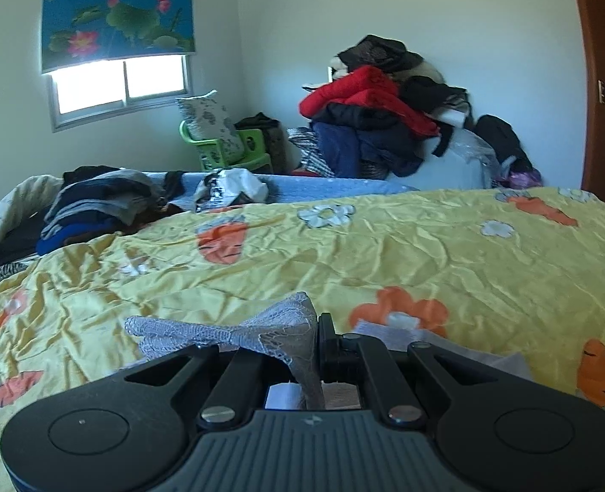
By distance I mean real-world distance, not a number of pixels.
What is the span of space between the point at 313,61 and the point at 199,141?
104.8 cm

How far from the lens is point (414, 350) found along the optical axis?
0.089 metres

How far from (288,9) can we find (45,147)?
202.4cm

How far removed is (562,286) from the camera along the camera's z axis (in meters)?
0.284

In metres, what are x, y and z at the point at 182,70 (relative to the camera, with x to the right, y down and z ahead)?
(-0.938, -1.355, 2.079)

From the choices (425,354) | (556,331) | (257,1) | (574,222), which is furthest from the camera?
(257,1)

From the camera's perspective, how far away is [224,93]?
2.422 m

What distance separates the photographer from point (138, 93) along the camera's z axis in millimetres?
1847

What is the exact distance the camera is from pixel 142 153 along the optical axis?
1.944 meters

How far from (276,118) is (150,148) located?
107.0 centimetres

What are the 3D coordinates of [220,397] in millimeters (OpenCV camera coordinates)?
(-19, 34, 64)

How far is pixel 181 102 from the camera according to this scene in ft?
5.981

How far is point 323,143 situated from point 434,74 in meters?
0.883

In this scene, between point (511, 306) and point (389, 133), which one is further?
point (389, 133)

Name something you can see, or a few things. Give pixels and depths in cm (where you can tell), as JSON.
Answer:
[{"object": "window", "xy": [119, 84]}, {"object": "green chair", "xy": [256, 142], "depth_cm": 223.5}]

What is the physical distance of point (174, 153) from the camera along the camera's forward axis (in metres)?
2.141

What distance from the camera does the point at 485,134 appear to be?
153.7 cm

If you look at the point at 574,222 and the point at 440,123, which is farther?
the point at 440,123
